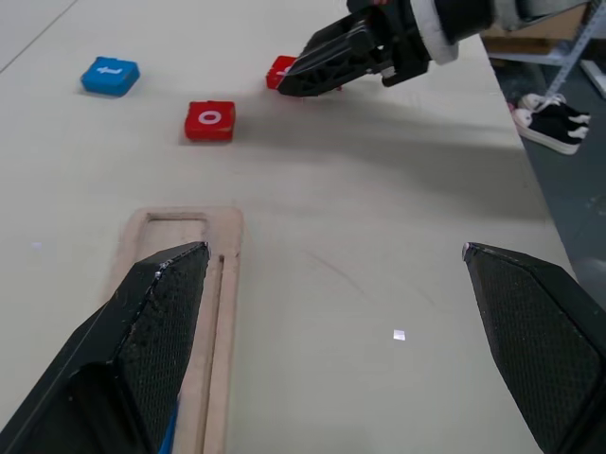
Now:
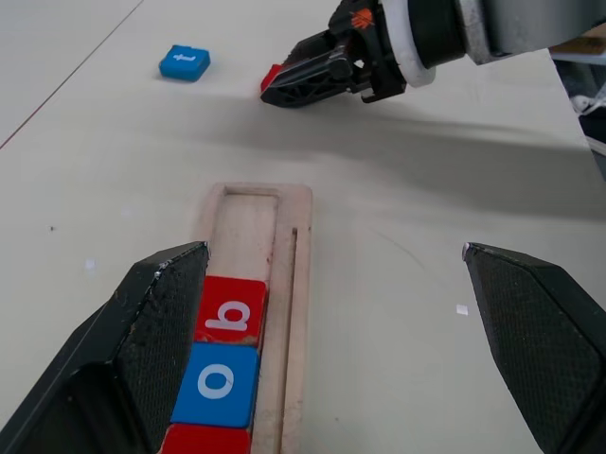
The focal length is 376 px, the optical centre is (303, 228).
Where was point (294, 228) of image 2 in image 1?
[221, 255]
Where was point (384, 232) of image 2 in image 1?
[319, 254]
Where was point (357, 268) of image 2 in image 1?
[288, 295]
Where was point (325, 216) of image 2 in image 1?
[256, 239]
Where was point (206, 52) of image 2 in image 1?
[134, 64]
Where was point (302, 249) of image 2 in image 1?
[229, 278]
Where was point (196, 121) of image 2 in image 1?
[121, 140]
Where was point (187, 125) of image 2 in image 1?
[110, 144]
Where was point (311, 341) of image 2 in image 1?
[235, 382]
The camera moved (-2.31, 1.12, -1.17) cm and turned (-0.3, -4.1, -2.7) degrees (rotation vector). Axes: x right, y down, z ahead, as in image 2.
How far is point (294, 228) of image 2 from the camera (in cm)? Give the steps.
In image 1: (221, 255)
Lens distortion: small
Without the rotation = (221, 255) rotated by (0.3, 4.1, 2.7) degrees = (248, 249)
Parallax in x = 248 - 294 = -46 px
Pixels from centre = 248 - 303 = -55 px
Depth = (focal length × move right - pixels from centre × move ahead) / parallax = (376 × (-2.31) - (-55) × (-1.17)) / (-46) = (-868.56 - 64.35) / (-46) = -932.91 / (-46) = 20.3 cm
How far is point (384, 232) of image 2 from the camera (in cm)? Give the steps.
In image 1: (319, 254)
Lens distortion: small
Without the rotation = (319, 254) rotated by (0.3, 4.1, 2.7) degrees = (345, 254)
Parallax in x = 345 - 384 = -39 px
Pixels from centre = 345 - 303 = 42 px
Depth = (focal length × move right - pixels from centre × move ahead) / parallax = (376 × (-2.31) - 42 × (-1.17)) / (-39) = (-868.56 - (-49.14)) / (-39) = -819.42 / (-39) = 21.0 cm
